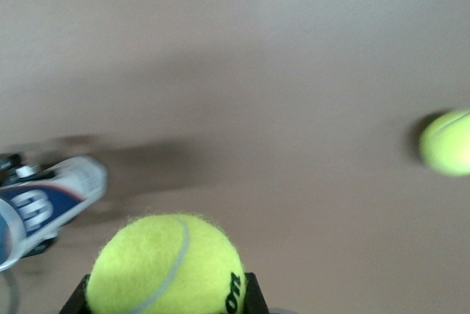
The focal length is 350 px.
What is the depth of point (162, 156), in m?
0.48
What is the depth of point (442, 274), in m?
0.48
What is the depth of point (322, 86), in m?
0.41
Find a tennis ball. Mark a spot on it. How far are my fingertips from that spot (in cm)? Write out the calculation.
Where the fingertips would meet: at (169, 286), depth ≈ 16.4 cm
Tennis ball: at (165, 289), depth ≈ 11.2 cm
Forward = object depth - fingertip depth = 11.2 - 16.4 = -5.2 cm
Right of the fingertips ≈ 0.2 cm
Down from the fingertips ≈ -1.8 cm
Distance = sqrt(forward^2 + right^2 + down^2) = sqrt((-5.2)^2 + 0.2^2 + (-1.8)^2) = 5.5 cm
